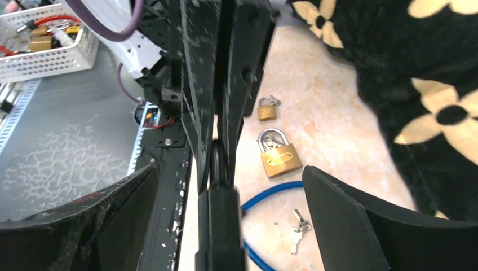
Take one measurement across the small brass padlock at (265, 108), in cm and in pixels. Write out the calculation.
True size ≈ 3.8 cm
Edges: (258, 108), (276, 108)
Apparent size = 276 - 258 = 18 px
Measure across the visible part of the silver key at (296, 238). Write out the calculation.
True size ≈ 3.9 cm
Edges: (296, 253), (297, 228)
Apparent size = sqrt((297 - 296)^2 + (253 - 228)^2) = 25 px
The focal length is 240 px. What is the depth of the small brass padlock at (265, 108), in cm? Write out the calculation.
Depth = focal length * true size / apparent size = 240 * 3.8 / 18 = 50.7 cm
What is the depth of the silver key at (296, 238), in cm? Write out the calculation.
Depth = focal length * true size / apparent size = 240 * 3.9 / 25 = 37.4 cm
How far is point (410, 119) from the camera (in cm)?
39.8
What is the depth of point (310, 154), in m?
0.472
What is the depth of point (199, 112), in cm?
14.9
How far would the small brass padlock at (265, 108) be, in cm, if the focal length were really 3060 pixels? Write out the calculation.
Depth = focal length * true size / apparent size = 3060 * 3.8 / 18 = 646.0 cm
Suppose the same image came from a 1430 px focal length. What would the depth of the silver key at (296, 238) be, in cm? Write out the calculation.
Depth = focal length * true size / apparent size = 1430 * 3.9 / 25 = 223.1 cm
